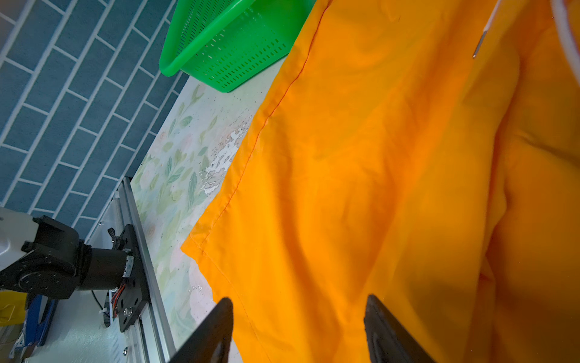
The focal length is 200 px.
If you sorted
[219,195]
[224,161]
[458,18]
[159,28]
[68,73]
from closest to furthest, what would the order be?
[458,18] → [219,195] → [224,161] → [68,73] → [159,28]

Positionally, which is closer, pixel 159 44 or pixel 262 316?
pixel 262 316

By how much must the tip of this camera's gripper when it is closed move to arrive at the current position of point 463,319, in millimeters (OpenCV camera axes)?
(83, 9, 4)

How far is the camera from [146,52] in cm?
48.9

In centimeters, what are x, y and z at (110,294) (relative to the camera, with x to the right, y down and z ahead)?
(-36.3, 19.4, 40.1)

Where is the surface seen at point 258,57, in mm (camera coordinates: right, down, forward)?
(-52, -179, 298)

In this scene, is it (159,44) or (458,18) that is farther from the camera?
(159,44)

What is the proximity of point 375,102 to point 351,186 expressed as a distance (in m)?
0.071

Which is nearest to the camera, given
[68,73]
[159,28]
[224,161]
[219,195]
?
[219,195]

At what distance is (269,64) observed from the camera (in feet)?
1.029

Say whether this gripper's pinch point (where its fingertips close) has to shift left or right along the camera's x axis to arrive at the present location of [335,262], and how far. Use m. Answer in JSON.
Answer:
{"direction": "right", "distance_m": 0.034}

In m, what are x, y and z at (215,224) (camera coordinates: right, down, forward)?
(-0.098, 0.042, 0.257)

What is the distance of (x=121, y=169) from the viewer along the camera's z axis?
553mm

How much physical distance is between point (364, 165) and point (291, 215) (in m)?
0.080

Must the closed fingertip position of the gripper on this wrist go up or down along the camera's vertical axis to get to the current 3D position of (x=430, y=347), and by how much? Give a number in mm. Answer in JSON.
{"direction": "down", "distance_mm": 24}

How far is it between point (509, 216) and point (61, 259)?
474mm

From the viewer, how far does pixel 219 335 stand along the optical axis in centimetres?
7.2

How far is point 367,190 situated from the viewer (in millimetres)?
161

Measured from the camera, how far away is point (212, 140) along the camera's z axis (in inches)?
14.04

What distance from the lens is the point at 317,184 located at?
0.622ft

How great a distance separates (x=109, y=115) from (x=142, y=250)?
34.1 centimetres

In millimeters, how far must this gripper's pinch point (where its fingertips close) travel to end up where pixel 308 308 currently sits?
75

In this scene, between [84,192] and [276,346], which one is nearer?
[276,346]

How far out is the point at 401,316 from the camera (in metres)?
0.114

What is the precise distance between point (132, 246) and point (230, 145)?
0.890 feet

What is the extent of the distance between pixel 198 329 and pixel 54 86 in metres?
0.633

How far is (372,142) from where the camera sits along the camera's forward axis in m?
0.163
